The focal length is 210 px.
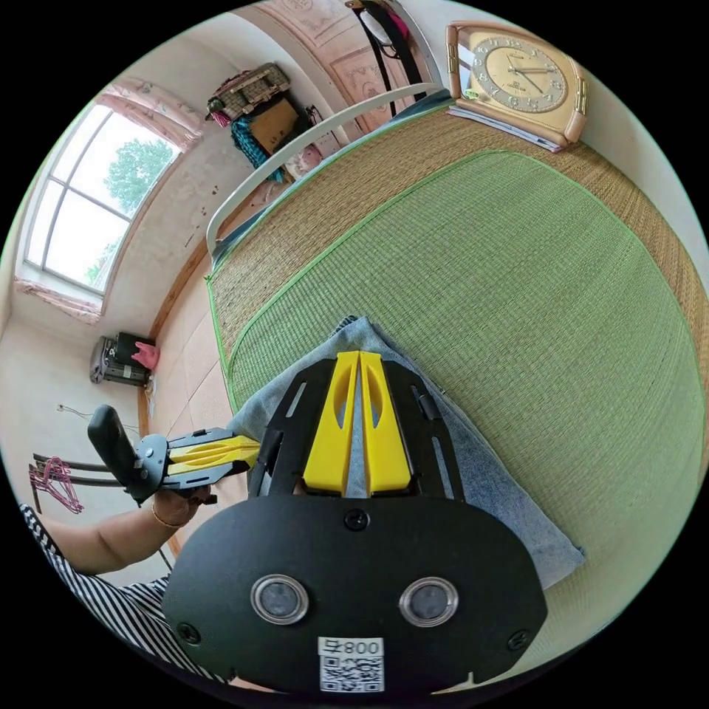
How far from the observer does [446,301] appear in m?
0.22

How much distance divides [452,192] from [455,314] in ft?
0.70

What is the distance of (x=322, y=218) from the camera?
332 millimetres

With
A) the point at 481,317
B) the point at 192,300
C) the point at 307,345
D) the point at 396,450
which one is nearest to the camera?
the point at 396,450

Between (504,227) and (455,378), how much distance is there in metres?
0.22

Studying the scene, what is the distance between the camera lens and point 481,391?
0.19m

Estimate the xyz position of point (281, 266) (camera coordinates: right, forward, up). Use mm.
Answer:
(-137, 341, 171)

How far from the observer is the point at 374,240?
273 mm

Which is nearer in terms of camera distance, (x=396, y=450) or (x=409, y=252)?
(x=396, y=450)

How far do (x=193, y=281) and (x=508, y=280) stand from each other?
9.967 ft

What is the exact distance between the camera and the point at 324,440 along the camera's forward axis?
71mm

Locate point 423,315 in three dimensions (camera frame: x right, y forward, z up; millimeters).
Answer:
(76, 225, 52)

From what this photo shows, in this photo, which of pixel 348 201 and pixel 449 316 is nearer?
pixel 449 316

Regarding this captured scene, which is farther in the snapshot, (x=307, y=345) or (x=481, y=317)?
(x=307, y=345)

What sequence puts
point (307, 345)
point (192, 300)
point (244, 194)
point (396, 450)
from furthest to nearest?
point (192, 300) > point (244, 194) > point (307, 345) > point (396, 450)

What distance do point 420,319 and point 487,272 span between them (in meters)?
0.10

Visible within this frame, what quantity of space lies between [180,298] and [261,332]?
2972 mm

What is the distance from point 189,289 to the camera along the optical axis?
202.1cm

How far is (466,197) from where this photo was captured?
0.745 feet

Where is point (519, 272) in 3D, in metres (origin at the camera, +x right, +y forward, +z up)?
(0.192, 0.186, 0.104)

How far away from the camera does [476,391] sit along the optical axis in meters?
0.19

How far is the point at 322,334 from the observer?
267mm

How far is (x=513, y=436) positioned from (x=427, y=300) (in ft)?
0.57
